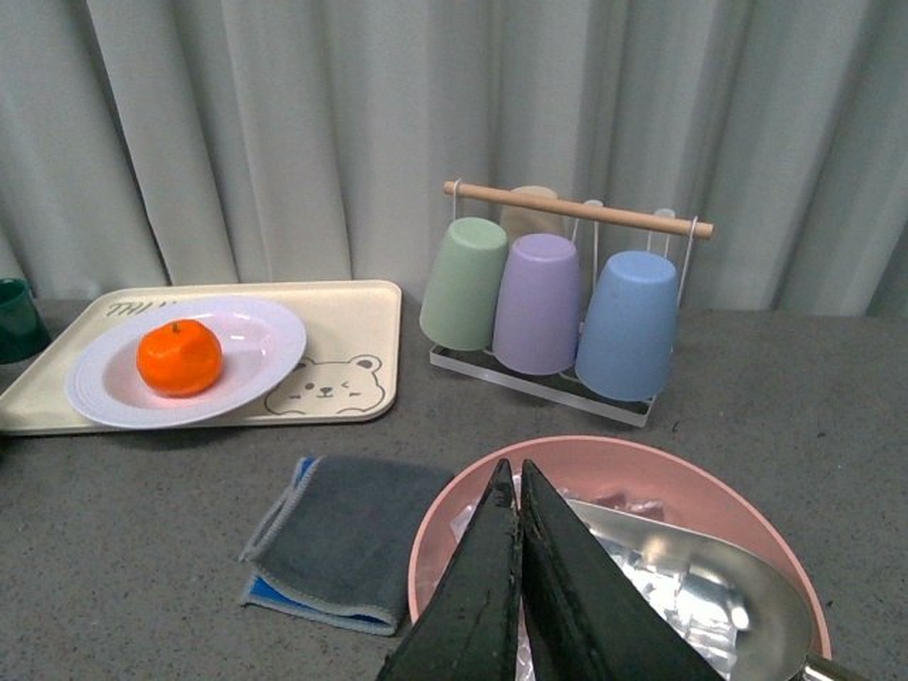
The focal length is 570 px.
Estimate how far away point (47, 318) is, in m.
0.70
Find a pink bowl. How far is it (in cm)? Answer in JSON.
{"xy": [598, 467], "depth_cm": 36.6}
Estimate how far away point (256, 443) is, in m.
0.51
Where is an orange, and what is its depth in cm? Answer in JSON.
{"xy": [178, 355], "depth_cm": 52.8}
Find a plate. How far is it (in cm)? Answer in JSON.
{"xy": [260, 334], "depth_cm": 62.8}
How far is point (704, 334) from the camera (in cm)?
66.9
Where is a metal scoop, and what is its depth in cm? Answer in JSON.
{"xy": [773, 620], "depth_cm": 26.2}
